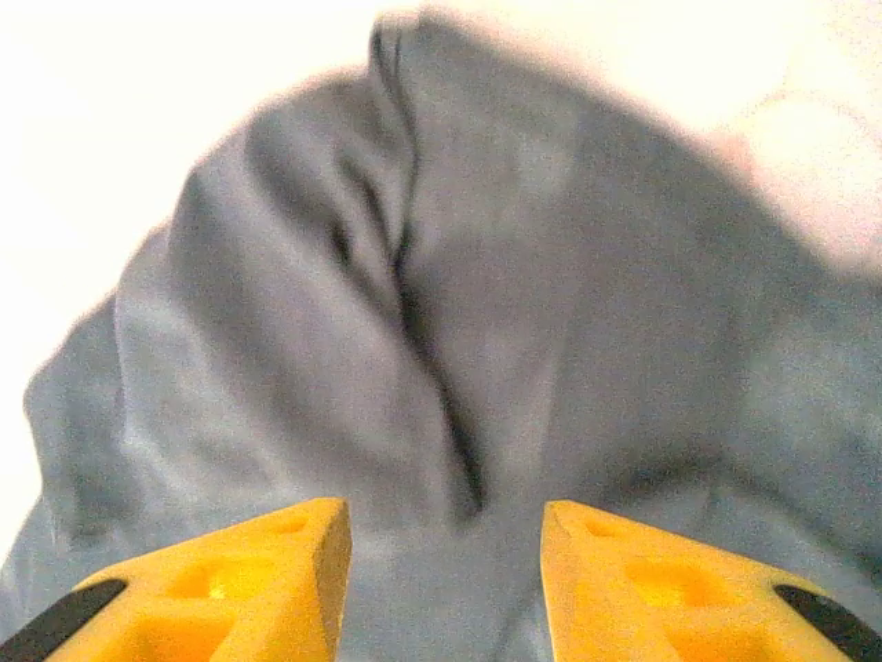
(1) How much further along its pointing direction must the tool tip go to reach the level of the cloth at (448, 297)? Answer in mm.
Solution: The forward distance from the fingertips along the approach axis to the cloth at (448, 297) is 84mm.
